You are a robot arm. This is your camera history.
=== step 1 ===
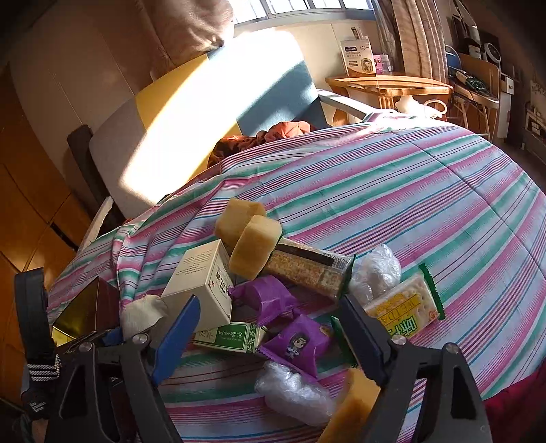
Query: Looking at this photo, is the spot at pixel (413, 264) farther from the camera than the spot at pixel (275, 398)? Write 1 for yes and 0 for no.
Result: 1
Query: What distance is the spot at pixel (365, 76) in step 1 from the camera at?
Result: ~72.6 cm
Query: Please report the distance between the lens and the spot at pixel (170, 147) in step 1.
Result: ~79.7 cm
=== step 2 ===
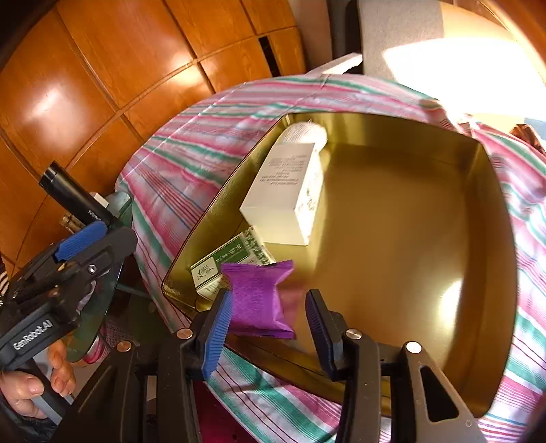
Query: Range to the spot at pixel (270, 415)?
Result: ~12.5 cm
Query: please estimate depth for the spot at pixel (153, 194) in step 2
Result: ~35.8 cm
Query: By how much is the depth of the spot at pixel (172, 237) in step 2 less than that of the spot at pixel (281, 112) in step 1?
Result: 49.8 cm
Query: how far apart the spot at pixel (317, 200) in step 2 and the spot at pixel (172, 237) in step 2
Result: ~19.6 cm
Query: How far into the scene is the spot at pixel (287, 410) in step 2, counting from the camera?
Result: ~12.3 cm
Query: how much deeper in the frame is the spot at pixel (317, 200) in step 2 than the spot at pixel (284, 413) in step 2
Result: ~9.0 cm
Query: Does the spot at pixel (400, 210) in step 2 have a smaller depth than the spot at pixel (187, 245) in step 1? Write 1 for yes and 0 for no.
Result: 1
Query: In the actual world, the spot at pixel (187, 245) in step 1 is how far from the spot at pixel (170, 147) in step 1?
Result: ~69.1 cm
